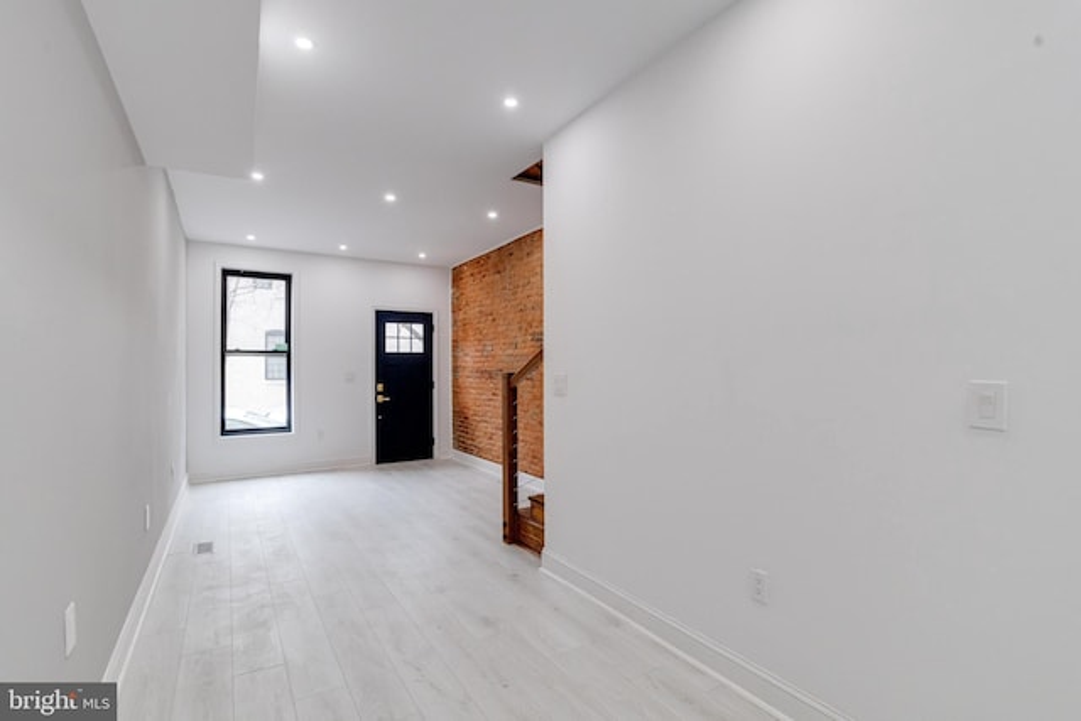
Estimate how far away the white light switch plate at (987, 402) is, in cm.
147.8
